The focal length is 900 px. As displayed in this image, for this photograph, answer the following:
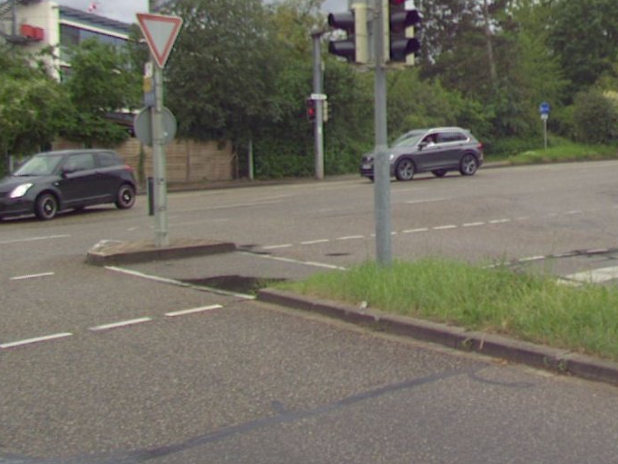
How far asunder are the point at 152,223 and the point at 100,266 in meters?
8.88

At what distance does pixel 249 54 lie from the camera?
121 feet

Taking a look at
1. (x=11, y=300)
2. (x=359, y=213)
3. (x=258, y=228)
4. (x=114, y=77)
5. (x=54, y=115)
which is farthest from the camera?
(x=114, y=77)

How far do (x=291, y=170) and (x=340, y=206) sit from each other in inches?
664

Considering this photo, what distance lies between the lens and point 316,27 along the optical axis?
4355 cm

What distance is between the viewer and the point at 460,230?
1651cm

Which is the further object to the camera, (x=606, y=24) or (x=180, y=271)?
(x=606, y=24)

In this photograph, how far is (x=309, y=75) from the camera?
39.5m

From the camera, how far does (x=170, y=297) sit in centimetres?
1028

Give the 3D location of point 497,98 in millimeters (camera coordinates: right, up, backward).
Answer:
(11735, 8044, -54839)

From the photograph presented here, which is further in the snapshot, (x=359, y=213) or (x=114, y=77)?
(x=114, y=77)

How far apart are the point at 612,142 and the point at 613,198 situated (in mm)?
28681

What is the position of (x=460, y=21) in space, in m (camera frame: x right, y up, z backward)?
(10.51, 14.24, -61.13)

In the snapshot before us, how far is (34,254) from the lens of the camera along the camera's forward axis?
1617cm

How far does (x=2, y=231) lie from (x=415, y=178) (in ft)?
42.0

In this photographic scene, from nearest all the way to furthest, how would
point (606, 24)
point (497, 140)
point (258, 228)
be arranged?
point (258, 228), point (497, 140), point (606, 24)

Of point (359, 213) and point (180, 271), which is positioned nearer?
point (180, 271)

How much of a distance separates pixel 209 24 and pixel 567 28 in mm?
45688

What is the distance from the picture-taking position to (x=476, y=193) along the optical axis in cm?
2525

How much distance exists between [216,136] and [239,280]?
26896 mm

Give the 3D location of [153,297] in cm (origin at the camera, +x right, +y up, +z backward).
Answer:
(-161, -66, -1025)

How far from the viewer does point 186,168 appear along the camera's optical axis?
37776 millimetres

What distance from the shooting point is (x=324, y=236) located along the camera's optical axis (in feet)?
53.8
